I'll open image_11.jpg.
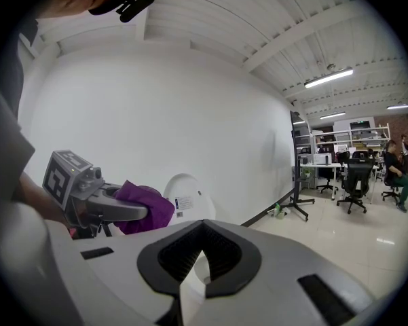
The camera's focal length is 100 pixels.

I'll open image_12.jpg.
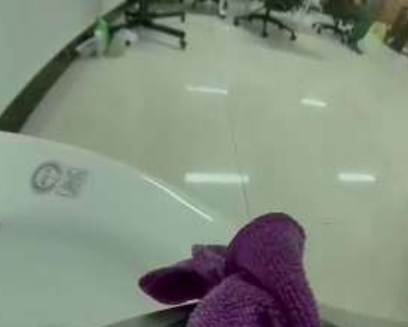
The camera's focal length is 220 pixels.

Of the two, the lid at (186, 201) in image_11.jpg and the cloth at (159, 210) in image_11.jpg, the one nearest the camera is the cloth.
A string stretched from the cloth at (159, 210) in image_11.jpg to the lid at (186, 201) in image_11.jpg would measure 657 mm.
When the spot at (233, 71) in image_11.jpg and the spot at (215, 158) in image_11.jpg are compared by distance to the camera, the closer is the spot at (215, 158) in image_11.jpg.
